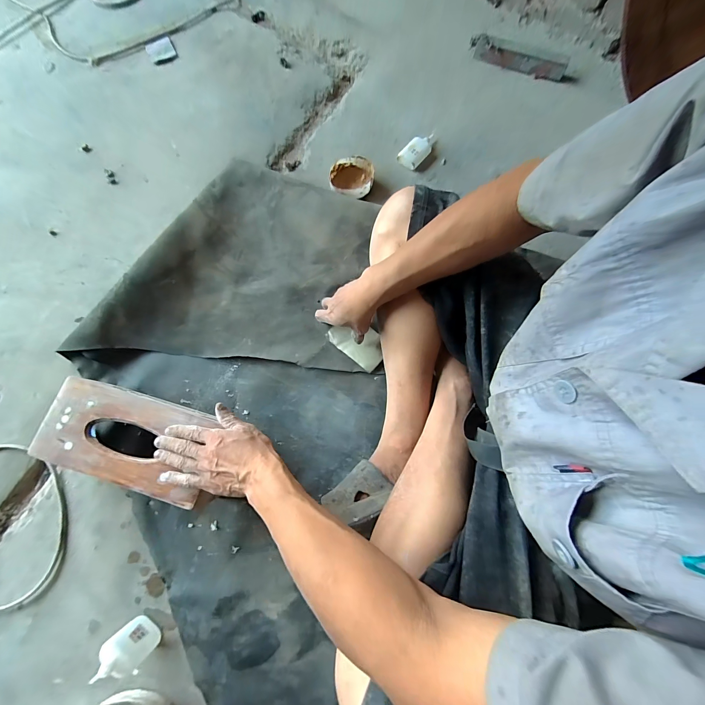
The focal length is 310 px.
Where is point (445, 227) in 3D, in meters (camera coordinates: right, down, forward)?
(0.114, -0.152, 0.371)

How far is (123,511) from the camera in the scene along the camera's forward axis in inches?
19.63

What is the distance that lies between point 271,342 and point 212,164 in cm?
46.7

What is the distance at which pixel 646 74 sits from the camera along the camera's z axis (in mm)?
657

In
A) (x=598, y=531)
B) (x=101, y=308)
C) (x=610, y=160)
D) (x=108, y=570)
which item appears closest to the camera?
(x=598, y=531)

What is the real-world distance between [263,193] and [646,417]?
69.3 centimetres

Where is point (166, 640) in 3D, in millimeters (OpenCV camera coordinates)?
(-278, 432, 457)

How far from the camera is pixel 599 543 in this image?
0.609 feet

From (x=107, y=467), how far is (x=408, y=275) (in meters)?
0.499

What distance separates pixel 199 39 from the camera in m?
0.838

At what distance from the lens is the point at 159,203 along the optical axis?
0.680 m

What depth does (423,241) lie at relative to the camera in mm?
392

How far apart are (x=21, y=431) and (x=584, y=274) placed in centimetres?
84.8

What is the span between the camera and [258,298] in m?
0.593

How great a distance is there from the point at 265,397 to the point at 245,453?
0.561ft

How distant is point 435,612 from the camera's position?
0.222 meters

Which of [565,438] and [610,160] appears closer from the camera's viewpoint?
[565,438]

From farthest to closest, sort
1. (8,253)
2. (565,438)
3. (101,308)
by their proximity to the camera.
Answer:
(8,253)
(101,308)
(565,438)

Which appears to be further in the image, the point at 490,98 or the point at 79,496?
the point at 490,98

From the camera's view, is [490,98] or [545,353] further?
[490,98]

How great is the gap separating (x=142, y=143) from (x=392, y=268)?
2.417ft

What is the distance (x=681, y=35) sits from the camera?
2.051 feet

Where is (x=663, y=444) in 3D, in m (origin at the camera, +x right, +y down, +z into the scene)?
(0.160, 0.047, 0.157)
